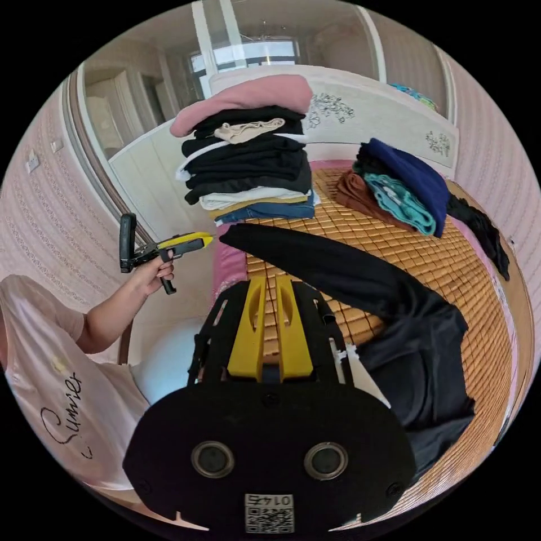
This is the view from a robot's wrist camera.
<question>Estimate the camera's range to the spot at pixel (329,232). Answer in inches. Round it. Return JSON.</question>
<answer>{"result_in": 16}</answer>
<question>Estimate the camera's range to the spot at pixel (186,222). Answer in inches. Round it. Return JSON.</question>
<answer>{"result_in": 42}</answer>
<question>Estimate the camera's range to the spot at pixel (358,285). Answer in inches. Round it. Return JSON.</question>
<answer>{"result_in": 11}</answer>
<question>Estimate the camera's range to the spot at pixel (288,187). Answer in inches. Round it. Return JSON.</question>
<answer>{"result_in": 13}</answer>
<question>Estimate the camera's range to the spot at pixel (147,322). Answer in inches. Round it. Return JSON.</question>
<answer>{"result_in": 39}</answer>
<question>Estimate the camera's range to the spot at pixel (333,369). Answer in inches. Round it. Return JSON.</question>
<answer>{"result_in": 2}</answer>
